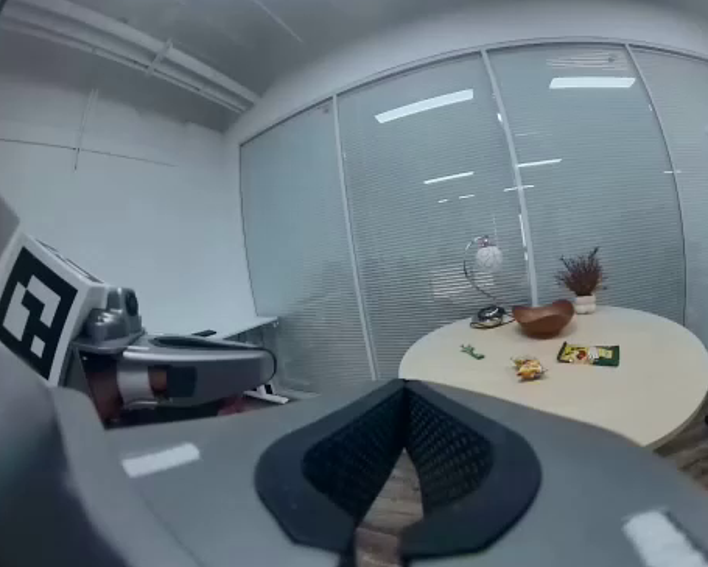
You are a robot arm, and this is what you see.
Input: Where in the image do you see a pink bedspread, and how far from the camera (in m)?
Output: Not in view
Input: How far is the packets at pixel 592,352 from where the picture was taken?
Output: 0.42 m
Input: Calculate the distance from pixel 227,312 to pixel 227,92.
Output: 2.00 m
